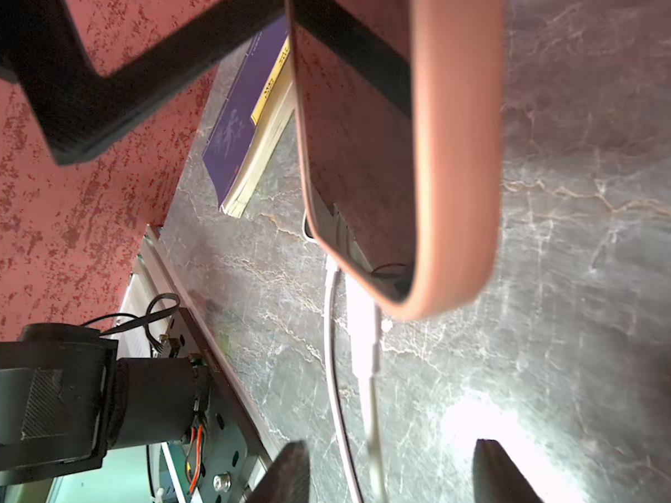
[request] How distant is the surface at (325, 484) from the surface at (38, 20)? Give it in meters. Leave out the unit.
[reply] 0.225
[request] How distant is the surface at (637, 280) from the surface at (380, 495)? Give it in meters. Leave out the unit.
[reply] 0.151
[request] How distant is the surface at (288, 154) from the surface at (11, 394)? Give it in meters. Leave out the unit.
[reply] 0.230
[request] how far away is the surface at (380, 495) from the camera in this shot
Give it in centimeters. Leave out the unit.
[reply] 18.8
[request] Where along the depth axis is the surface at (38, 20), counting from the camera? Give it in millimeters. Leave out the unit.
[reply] 97
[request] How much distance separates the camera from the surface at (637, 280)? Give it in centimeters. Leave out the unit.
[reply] 12.2
